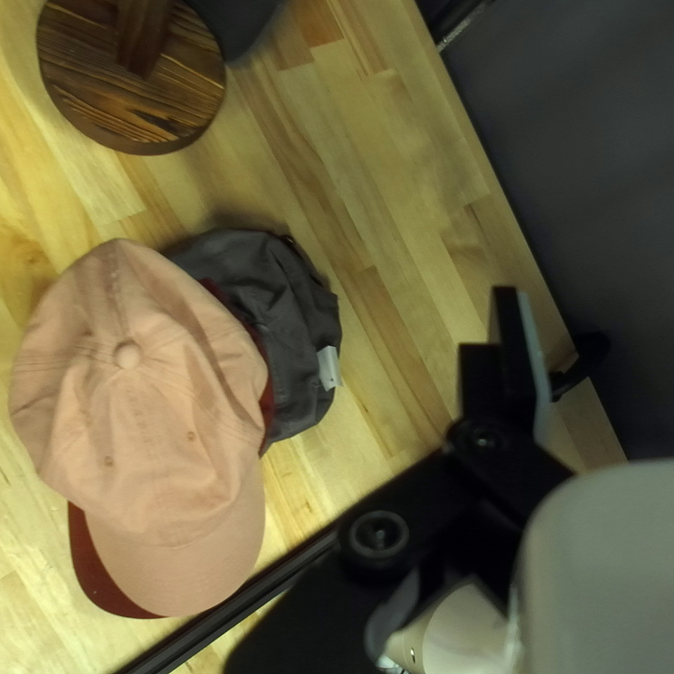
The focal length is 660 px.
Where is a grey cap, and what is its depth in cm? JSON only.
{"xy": [278, 300], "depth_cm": 56.7}
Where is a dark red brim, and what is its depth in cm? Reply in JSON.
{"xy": [93, 567], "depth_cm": 49.5}
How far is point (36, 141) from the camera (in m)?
0.565
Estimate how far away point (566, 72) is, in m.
0.648
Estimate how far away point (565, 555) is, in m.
0.069
